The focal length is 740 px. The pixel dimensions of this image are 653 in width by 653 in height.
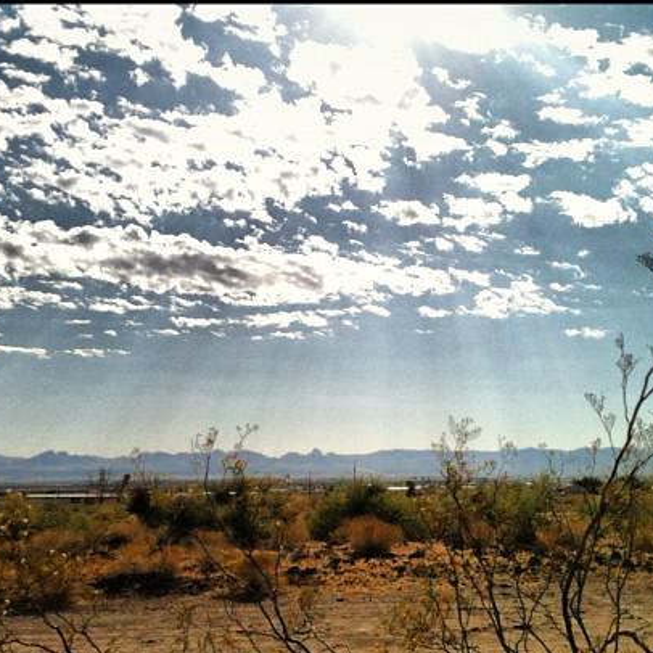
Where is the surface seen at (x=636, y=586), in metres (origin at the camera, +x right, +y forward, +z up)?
(3.95, 9.23, -3.31)

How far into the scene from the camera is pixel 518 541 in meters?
12.0

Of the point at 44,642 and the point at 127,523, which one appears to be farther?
the point at 127,523

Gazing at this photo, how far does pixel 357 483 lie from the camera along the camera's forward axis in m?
16.8

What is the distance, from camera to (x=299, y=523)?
49.6 ft

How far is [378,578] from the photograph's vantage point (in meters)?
10.2

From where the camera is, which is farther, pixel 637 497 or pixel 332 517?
pixel 332 517

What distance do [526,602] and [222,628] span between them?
344 cm

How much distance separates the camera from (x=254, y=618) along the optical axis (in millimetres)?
7534

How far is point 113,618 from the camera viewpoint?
7.97 meters

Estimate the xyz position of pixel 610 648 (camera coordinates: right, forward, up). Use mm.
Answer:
(2351, 5962, -2669)

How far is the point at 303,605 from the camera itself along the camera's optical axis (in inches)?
197

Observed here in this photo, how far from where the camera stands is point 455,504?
3.37 meters

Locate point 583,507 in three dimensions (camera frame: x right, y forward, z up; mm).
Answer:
(3984, 11324, -2810)

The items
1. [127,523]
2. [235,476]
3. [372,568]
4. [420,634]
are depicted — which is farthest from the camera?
[127,523]

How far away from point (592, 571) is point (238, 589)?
5.04 m

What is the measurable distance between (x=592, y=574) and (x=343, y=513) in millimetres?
6131

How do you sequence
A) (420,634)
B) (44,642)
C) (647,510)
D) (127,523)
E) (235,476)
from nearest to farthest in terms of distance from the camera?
(420,634) → (235,476) → (44,642) → (647,510) → (127,523)

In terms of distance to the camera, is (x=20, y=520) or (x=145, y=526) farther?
(x=145, y=526)

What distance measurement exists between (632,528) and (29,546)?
34.6 feet

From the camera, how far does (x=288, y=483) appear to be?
5402 millimetres

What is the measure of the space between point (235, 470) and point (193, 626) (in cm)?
386

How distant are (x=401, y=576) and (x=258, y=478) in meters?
4.53
